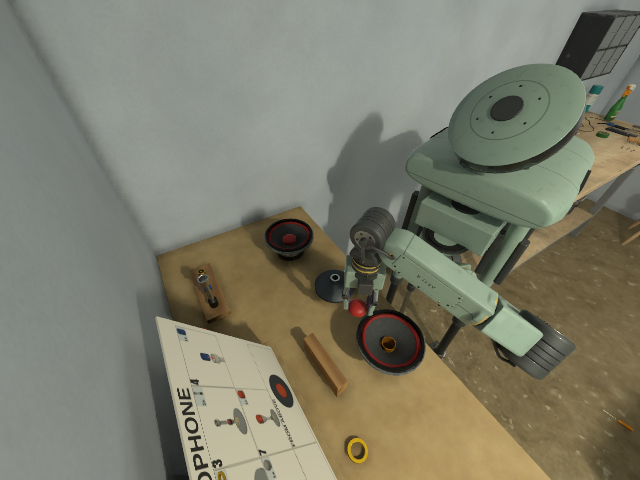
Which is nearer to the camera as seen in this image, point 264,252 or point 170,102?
point 170,102

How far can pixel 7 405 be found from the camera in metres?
0.18

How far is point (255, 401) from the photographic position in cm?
45.3

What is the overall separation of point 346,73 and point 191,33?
512 mm

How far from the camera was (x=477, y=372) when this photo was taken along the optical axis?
5.165ft

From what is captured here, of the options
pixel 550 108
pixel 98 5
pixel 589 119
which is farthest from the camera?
pixel 589 119

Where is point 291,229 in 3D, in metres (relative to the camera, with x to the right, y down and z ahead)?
(-0.105, -0.039, 1.037)

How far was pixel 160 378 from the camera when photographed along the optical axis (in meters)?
0.52

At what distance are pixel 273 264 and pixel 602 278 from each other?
2496 millimetres

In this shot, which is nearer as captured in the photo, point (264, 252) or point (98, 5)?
point (98, 5)

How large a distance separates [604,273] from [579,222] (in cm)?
41.4

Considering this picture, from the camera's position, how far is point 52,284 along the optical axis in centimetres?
29.4

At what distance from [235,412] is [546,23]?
207.5cm

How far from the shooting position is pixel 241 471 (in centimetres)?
33.3

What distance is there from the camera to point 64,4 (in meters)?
0.58

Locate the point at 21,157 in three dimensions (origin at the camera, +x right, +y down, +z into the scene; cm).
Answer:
(-36.0, -9.9, 34.0)

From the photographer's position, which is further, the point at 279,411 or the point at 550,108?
the point at 550,108

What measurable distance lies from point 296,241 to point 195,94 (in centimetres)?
54.1

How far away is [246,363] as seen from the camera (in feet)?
1.68

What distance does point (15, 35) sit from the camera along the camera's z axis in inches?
19.71

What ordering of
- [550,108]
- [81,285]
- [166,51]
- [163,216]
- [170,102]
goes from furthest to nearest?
[163,216] → [170,102] → [166,51] → [550,108] → [81,285]

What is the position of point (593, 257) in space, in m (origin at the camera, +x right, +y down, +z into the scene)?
(2.163, 0.138, 2.229)

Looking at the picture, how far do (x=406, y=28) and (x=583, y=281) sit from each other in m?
2.19
